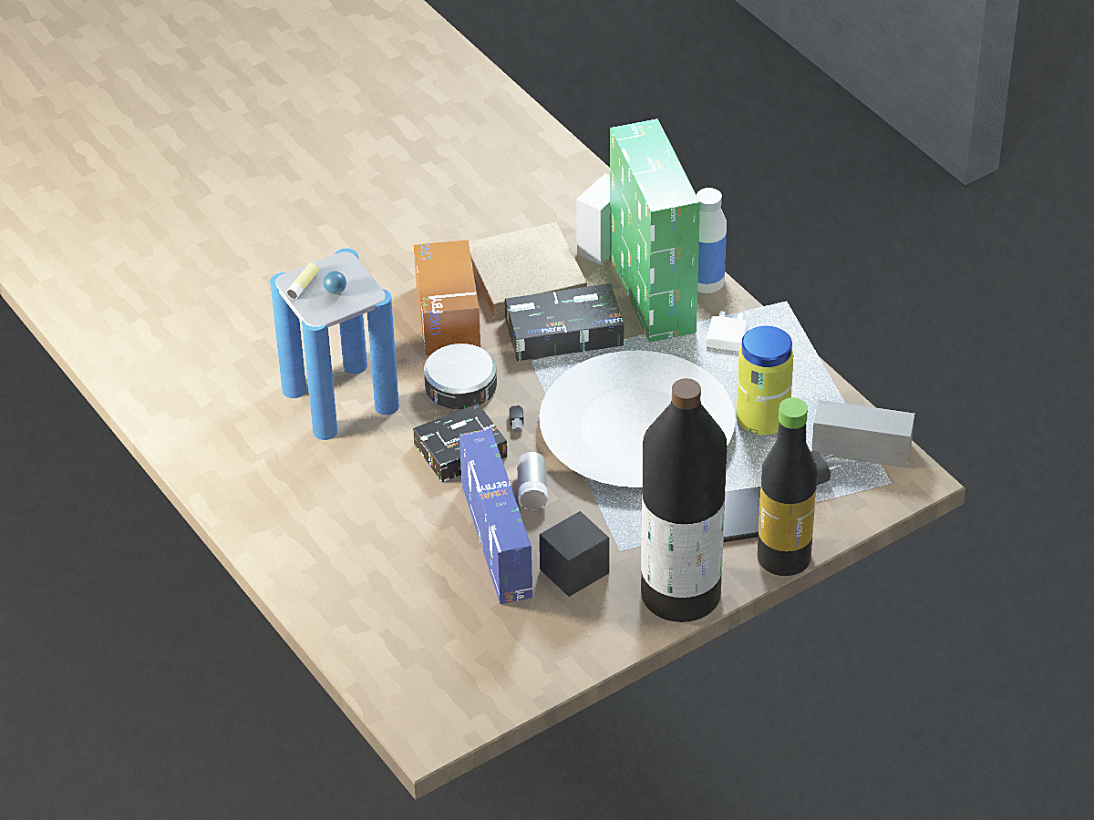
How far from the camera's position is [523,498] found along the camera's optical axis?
10.542ft

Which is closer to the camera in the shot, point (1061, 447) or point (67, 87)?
point (67, 87)

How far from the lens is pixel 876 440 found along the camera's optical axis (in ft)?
10.65

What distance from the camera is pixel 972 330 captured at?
4.72m

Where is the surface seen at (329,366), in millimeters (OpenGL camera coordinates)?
(-247, 49, -3242)

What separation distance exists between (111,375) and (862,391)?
1.60 meters

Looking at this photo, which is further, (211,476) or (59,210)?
(59,210)

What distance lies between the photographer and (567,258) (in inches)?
137.82

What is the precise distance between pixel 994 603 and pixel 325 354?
1.45 meters

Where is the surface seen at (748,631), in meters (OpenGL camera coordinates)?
(0.302, -0.331, -4.255)

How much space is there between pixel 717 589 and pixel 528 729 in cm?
26.5

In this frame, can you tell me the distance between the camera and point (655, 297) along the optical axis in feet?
11.07

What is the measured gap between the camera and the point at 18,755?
410.7 cm

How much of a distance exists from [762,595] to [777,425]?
249 mm

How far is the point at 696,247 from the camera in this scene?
3.34m

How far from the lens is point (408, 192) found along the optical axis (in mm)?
3632

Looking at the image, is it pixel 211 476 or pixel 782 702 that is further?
pixel 782 702
